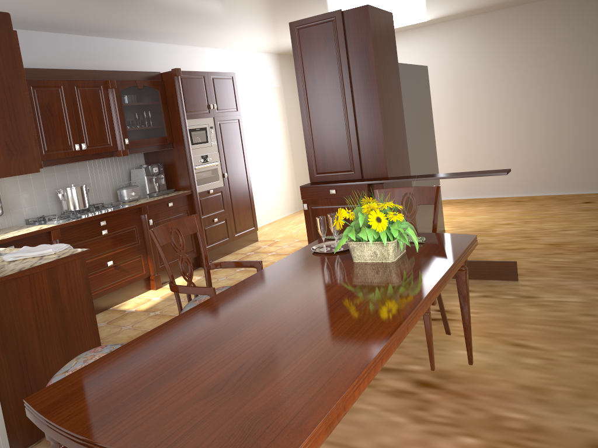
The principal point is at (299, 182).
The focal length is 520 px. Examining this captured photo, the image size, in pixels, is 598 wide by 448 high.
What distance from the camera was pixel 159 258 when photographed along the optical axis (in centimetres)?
485

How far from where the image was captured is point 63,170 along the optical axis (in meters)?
4.69

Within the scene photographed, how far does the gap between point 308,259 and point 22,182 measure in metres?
3.25

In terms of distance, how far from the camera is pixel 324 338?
1346 millimetres

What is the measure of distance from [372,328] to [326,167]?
3162mm

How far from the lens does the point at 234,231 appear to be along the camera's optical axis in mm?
5831

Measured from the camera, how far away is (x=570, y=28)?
6.31 m

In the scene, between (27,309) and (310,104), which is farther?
(310,104)

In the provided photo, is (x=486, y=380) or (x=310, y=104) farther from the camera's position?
(x=310, y=104)

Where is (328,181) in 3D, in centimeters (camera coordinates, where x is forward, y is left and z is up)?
(450, -26, 1)

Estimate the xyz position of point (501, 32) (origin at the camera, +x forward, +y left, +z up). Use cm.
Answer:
(670, -263, 195)

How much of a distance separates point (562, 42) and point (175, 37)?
467 cm

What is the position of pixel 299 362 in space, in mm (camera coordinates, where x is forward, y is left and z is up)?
(1226, -2, -427)

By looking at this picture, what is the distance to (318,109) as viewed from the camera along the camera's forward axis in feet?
14.5

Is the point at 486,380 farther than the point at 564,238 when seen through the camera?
No

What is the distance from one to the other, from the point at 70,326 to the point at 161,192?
252 cm

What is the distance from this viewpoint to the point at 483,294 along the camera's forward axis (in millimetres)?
3561

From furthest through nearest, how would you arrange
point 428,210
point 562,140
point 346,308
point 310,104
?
point 562,140 → point 428,210 → point 310,104 → point 346,308

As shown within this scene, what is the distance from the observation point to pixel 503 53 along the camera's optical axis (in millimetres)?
6734

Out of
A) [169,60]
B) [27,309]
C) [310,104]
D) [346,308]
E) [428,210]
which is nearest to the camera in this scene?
[346,308]

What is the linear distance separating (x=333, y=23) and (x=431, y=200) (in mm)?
2275

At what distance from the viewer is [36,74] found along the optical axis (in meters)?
4.05

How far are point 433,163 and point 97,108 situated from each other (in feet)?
10.8
